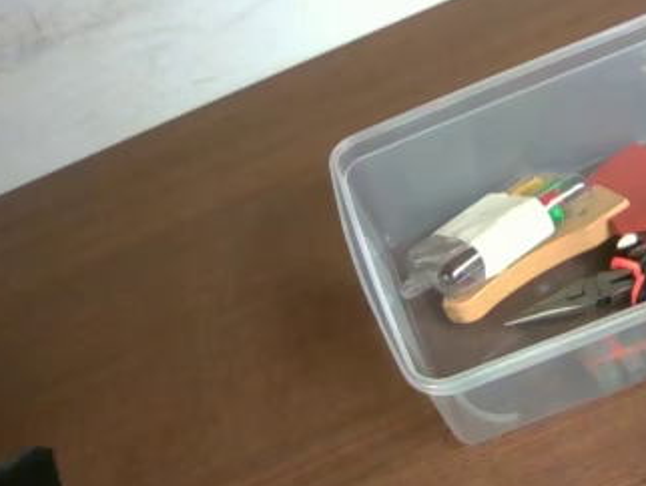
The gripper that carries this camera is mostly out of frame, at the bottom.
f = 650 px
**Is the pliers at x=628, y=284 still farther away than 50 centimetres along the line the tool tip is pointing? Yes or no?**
no

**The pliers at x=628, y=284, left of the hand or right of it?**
right

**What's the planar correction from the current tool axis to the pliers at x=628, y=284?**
right by 15.2 centimetres, then down by 11.9 centimetres

